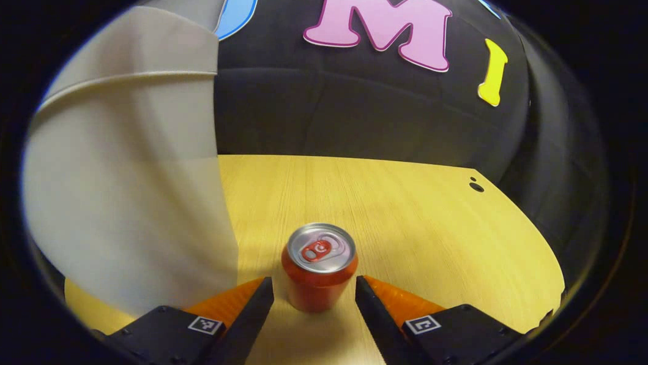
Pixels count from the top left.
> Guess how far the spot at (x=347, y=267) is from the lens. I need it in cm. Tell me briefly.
The spot at (x=347, y=267) sits 13.2 cm from the camera.
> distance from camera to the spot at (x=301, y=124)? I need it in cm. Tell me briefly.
The spot at (x=301, y=124) is at a depth of 44.6 cm.
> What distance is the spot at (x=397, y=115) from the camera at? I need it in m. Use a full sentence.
The z-distance from the camera to the spot at (x=397, y=115) is 0.451 m.
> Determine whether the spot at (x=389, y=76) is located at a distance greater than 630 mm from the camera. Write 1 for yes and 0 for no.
0
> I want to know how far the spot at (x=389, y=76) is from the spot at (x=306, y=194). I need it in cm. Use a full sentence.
Between the spot at (x=389, y=76) and the spot at (x=306, y=194), the distance is 35.6 cm.
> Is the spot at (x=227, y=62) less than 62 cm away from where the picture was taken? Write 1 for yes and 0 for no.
1
